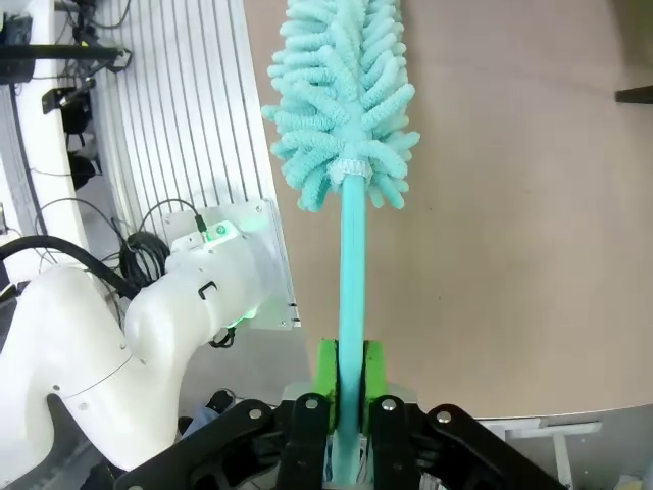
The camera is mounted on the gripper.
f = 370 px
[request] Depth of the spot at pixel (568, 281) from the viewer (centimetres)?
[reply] approximately 33.4 centimetres
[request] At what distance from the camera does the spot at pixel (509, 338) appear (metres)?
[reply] approximately 0.385 metres
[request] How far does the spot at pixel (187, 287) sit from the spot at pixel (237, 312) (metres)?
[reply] approximately 0.098 metres
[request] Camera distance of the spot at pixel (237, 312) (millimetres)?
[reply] approximately 534 millimetres
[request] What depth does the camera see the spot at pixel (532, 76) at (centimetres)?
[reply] approximately 28.1 centimetres
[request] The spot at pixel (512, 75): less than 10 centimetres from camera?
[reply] no
